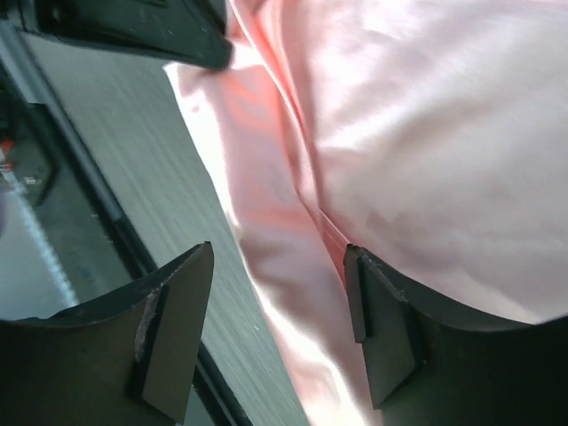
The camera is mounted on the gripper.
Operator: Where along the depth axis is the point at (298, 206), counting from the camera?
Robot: ~173 mm
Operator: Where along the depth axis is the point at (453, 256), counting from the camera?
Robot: ~144 mm
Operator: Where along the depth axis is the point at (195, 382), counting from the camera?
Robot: ~273 mm
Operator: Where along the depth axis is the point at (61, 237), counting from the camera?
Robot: ~345 mm
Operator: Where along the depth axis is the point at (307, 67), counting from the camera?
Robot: ~164 mm
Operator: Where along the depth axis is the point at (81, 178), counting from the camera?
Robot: ~311 mm
